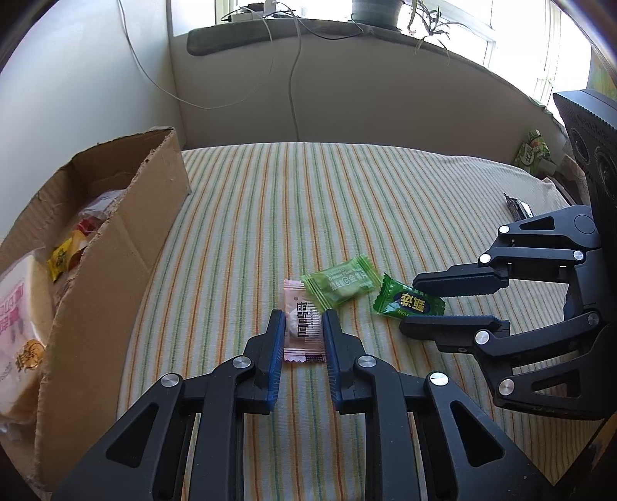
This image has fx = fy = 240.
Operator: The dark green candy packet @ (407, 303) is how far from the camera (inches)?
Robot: About 4.9 in
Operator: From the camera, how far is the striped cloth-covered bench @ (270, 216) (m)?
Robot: About 0.172 m
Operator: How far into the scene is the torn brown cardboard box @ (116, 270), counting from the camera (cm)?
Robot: About 9.4 cm
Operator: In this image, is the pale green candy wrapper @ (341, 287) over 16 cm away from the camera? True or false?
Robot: False
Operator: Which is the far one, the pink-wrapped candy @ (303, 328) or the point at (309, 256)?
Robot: The point at (309, 256)
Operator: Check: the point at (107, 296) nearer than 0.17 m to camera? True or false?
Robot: True
